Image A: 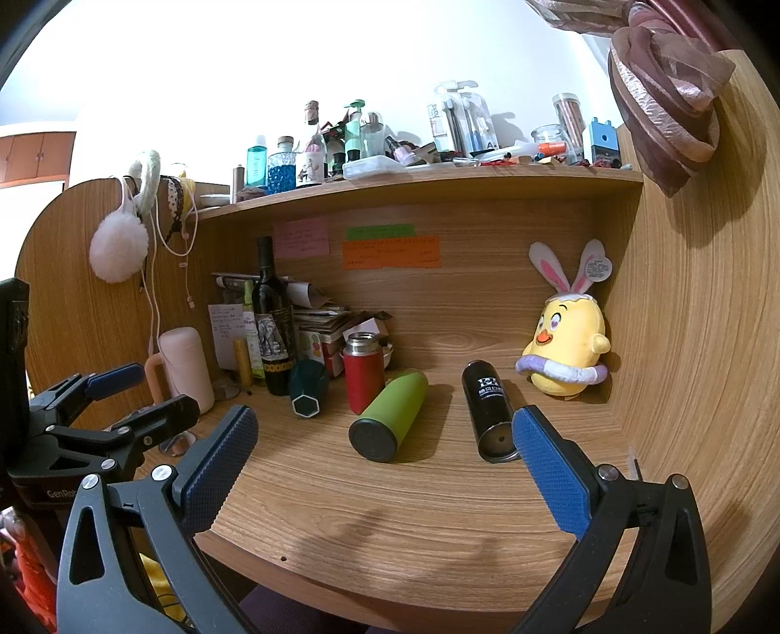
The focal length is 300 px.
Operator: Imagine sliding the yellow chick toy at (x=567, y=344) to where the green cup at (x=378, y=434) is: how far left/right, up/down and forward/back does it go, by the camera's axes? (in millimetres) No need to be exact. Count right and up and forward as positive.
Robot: -290, -100, -61
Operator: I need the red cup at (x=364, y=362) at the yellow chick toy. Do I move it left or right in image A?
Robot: right
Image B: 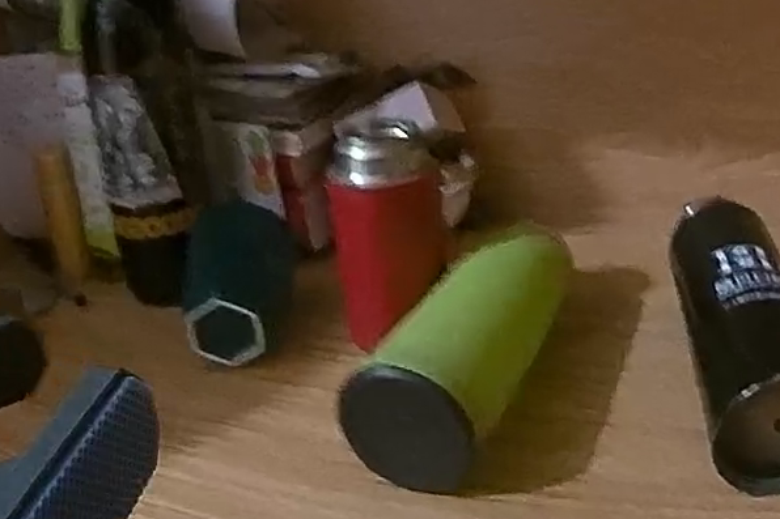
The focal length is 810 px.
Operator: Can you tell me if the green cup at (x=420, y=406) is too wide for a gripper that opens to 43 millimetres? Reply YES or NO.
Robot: YES
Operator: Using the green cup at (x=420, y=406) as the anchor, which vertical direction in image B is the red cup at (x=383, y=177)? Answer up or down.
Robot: up
